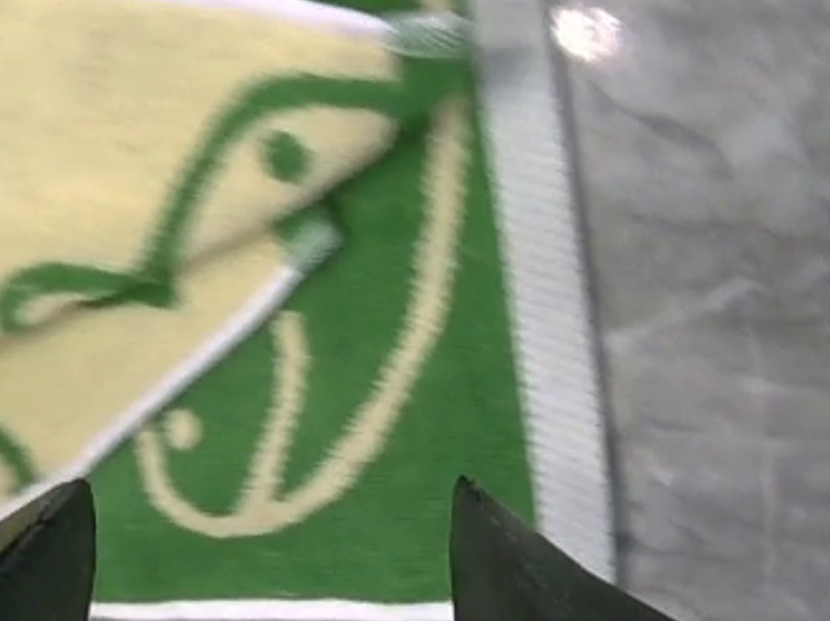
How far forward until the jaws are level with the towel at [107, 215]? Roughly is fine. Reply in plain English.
The axial distance from the jaws to the towel at [107, 215] is 4in.
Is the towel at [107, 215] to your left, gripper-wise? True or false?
true
